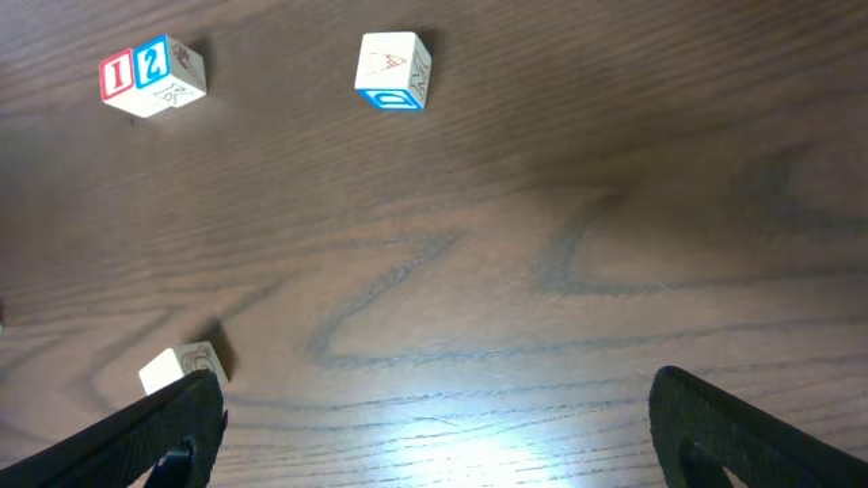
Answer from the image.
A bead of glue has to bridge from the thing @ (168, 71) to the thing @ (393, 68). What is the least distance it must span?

12.8 cm.

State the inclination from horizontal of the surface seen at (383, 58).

2°.

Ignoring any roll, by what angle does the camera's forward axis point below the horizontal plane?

71°.

